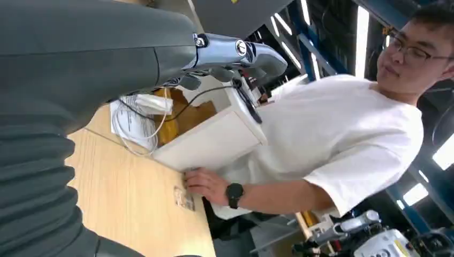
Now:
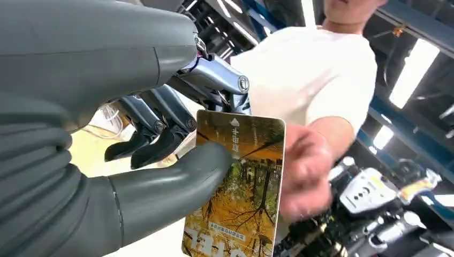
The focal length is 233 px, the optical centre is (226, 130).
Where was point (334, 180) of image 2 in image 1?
[352, 231]
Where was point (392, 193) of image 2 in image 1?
out of view
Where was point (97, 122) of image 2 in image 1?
[135, 138]
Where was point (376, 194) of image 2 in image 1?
out of view
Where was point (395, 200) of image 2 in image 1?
out of view
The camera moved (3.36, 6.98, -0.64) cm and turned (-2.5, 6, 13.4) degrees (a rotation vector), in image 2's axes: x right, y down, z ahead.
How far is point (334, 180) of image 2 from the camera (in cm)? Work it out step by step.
Same point in image 1: (352, 231)
Lens distortion: small
With the camera's turn undone = (352, 231) rotated by (2.5, -6, -13.4) degrees = (338, 187)
Disparity in y = 187 - 180 = 7 px, too small to triangulate
Estimated depth ≈ 217.7 cm
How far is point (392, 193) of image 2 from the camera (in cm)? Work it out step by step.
Same point in image 1: out of view, so can't triangulate
Estimated depth ≈ 178.1 cm
